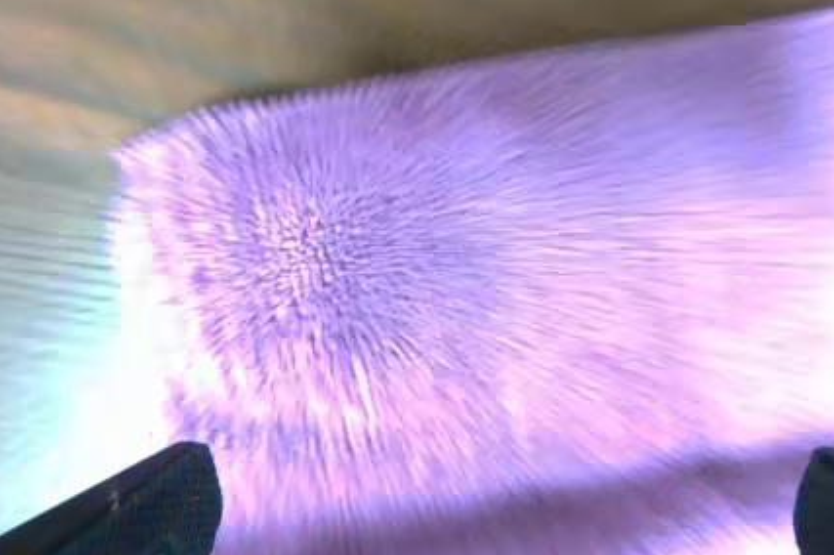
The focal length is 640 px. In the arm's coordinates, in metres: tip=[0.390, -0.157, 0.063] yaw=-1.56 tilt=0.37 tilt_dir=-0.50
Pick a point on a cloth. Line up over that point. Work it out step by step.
Cloth: at (456, 272)
Going straight down, the gripper lands at: (443, 341)
Offset right in the picture ≈ 0.003 m
Offset up in the picture ≈ 0.019 m
Picture right, in the arm's axes = (cos(yaw), sin(yaw)) = (cos(-1.56), sin(-1.56)) = (0.011, -1.000)
Picture up, in the arm's axes = (-sin(yaw), cos(yaw)) = (1.000, 0.011)
Move = offset right × picture right + offset up × picture up = 0.003 × (0.011, -1.000) + 0.019 × (1.000, 0.011) = (0.019, -0.003) m
Goal = tip + move = (0.390, -0.157) + (0.019, -0.003) = (0.409, -0.160) m
Length of the move = √(0.019² + (-0.003)²) = 0.019 m
Already lined up (within 0.02 m)? 0.019 < 0.02, so yes
